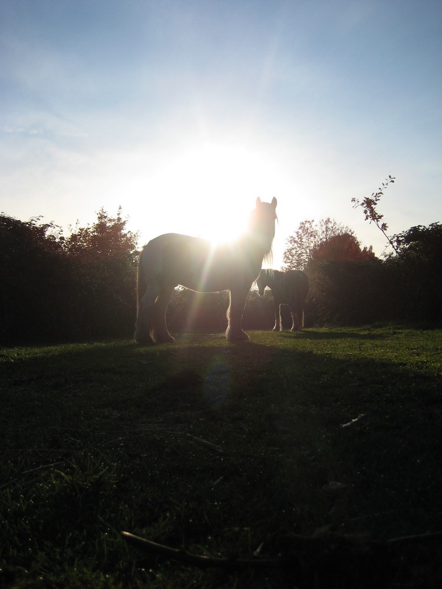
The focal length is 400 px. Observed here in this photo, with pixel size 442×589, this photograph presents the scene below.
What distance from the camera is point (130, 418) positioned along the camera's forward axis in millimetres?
3367

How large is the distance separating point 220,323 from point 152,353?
12.3 metres

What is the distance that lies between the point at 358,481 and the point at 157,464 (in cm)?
115

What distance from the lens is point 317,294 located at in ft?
66.0

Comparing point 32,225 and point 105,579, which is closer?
point 105,579

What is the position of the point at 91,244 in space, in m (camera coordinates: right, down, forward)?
(-10.54, -4.04, 32.41)

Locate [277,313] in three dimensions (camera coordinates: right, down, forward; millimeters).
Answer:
(2151, 702, 15109)

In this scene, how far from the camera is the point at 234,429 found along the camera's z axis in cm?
294

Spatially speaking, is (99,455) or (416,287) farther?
(416,287)

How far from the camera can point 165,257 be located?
9305mm

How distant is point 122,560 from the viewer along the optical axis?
159 cm

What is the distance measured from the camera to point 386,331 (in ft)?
39.4

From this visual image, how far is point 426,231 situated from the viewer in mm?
16141

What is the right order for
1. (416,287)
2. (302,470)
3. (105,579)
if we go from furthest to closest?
(416,287)
(302,470)
(105,579)

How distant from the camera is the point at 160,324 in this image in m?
9.80

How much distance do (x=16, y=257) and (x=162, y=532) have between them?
1386 cm

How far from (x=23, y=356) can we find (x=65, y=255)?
26.0ft

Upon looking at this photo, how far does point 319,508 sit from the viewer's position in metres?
1.81

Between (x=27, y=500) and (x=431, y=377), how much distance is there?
368cm

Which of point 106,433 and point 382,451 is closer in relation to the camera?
point 382,451

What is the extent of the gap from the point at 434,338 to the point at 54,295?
467 inches

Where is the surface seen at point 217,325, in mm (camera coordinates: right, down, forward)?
(-156, 1491, 19250)

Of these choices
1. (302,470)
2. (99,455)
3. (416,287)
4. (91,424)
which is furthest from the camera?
(416,287)
